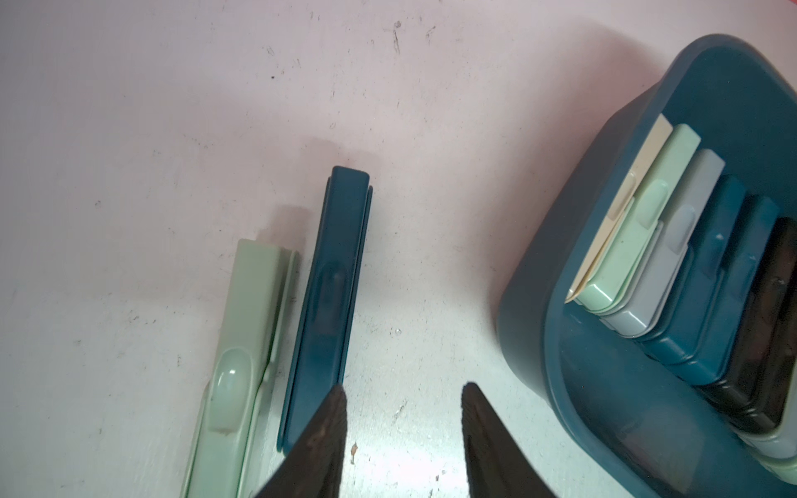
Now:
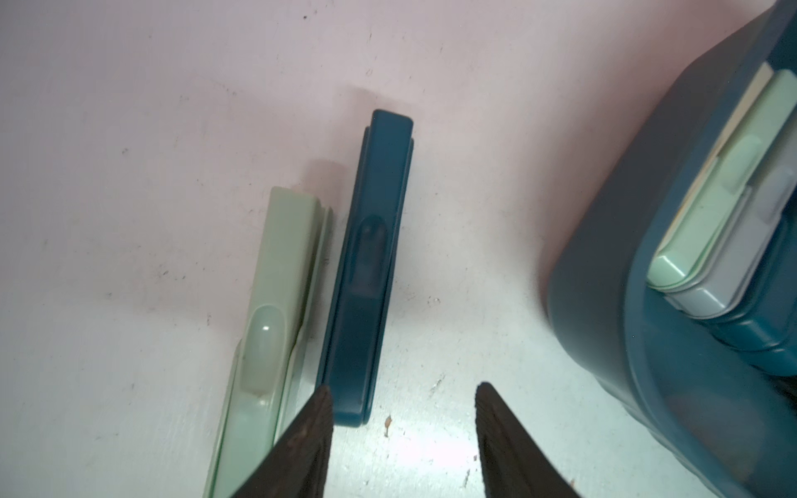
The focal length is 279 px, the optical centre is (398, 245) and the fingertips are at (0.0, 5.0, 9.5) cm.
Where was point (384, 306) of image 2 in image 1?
[345, 342]
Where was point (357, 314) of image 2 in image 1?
[319, 351]
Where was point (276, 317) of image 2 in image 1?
[243, 359]
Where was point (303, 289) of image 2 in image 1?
[268, 331]
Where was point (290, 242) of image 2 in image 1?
[255, 289]
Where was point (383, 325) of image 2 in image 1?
[345, 359]
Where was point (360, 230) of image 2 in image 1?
[321, 275]
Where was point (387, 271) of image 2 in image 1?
[347, 309]
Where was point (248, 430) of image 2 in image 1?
[215, 468]
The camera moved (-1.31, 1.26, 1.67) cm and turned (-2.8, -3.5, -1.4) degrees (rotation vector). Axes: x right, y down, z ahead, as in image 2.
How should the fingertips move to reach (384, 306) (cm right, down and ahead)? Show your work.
In image 1: (345, 342)
Lens distortion: small
Without the rotation = (345, 342) rotated by (2.8, 3.5, 1.4) degrees = (361, 325)
Parallax in x = 361 − 384 = -23 px
Pixels from centre = 361 − 398 = -37 px
Depth = (focal length × move right − pixels from centre × move ahead) ÷ parallax = (279 × (-1.31) − (-37) × 1.67) ÷ (-23) = (-365.49 − (-61.79)) ÷ (-23) = -303.7 ÷ (-23) = 13.2 cm
Right of the camera ≈ -0.7 cm
Down from the camera ≈ 2.7 cm
Offset = (right, down, depth) − fingertips = (-0.7, 2.7, 13.2) − (0.0, 5.0, 9.5) = (-0.7, -2.3, 3.7) cm
Between the fingers? no
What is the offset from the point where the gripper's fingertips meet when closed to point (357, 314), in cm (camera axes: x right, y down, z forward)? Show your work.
In image 1: (319, 351)
Lens distortion: small
Without the rotation = (319, 351) rotated by (2.8, 3.5, 1.4) degrees = (336, 333)
Parallax in x = 336 − 357 = -21 px
Pixels from centre = 336 − 398 = -62 px
Depth = (focal length × move right − pixels from centre × move ahead) ÷ parallax = (279 × (-1.31) − (-62) × 1.67) ÷ (-21) = (-365.49 − (-103.54)) ÷ (-21) = -261.95 ÷ (-21) = 12.5 cm
Right of the camera ≈ -1.8 cm
Down from the camera ≈ 2.9 cm
Offset = (right, down, depth) − fingertips = (-1.8, 2.9, 12.5) − (0.0, 5.0, 9.5) = (-1.8, -2.1, 3.0) cm
Between the fingers? no
